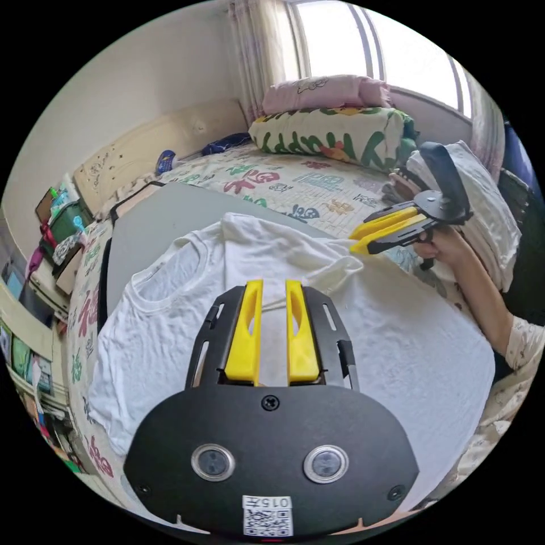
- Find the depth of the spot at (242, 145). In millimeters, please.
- 1164 mm.
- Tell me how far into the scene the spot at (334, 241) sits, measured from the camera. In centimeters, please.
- I'd estimate 24.1 cm.
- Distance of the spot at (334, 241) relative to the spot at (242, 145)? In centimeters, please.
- I'd say 154.4 cm.
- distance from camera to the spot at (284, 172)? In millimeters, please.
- Roughly 525 mm.
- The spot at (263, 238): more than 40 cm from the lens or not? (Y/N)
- N
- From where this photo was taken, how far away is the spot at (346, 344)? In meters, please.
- Roughly 0.072 m from the viewpoint.
